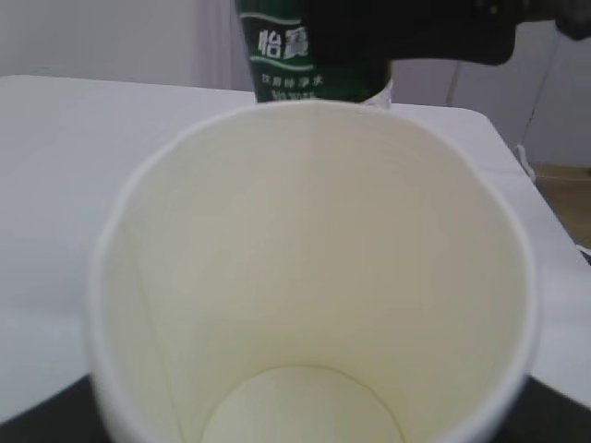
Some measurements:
Of the spot at (580, 378) and the spot at (512, 126), which lies nearer to the camera?
Answer:
The spot at (580, 378).
Of the spot at (82, 203) and the spot at (19, 360), which lies nearer to the camera?
Answer:
The spot at (19, 360).
Of the spot at (532, 151) and the spot at (117, 119), which lies nearer to the camera?
Answer:
The spot at (117, 119).
what is distance of the spot at (12, 284) to the camera
Answer:
About 255 millimetres.
